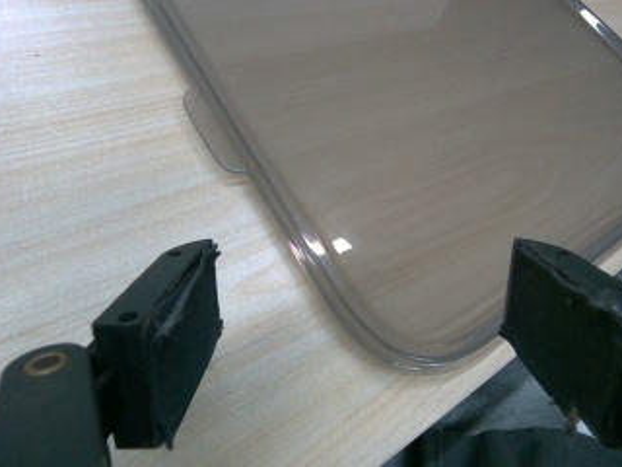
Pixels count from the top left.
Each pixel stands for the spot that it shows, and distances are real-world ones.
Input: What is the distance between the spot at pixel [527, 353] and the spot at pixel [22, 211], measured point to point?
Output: 0.146 m
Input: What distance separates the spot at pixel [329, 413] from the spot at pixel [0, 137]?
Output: 0.139 m
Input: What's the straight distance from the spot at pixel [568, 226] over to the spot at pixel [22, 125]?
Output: 0.231 m
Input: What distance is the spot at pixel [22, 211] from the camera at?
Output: 0.133 m
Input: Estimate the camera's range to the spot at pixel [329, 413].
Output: 0.127 m
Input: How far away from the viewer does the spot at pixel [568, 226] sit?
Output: 0.198 m
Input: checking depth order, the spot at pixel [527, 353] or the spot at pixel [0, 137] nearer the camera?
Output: the spot at pixel [527, 353]
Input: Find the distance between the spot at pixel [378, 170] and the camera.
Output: 0.180 m
